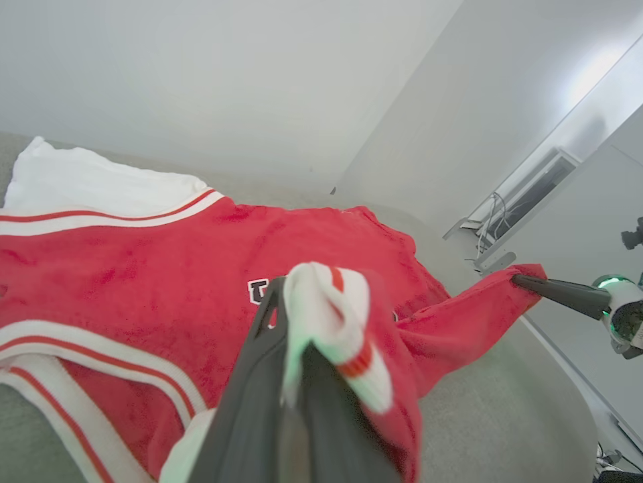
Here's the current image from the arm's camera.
What's the depth of the point at column 43, row 106 in this frame? Use a full sentence.
Relative to the camera, the point at column 43, row 106 sits at a depth of 370 mm.
What's the depth of the point at column 106, row 113 in this frame? Use a full sentence.
Relative to the camera, the point at column 106, row 113 sits at a depth of 416 mm.
What's the depth of the point at column 13, row 90 in this frame? Use a full sentence.
Relative to the camera, the point at column 13, row 90 sits at a depth of 342 mm.
